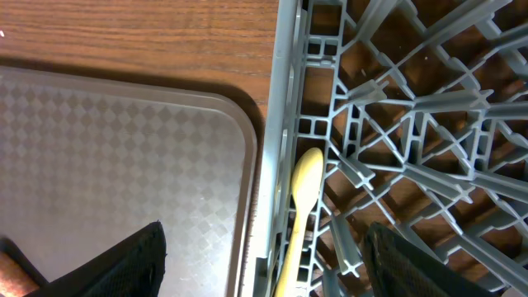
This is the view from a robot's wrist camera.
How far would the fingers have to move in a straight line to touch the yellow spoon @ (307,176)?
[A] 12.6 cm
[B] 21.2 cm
A
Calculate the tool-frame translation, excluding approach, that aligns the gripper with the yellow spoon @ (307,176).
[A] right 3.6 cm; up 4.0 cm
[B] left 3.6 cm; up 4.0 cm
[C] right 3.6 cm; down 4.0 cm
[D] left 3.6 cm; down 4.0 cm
C
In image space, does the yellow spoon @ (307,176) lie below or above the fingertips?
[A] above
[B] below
A
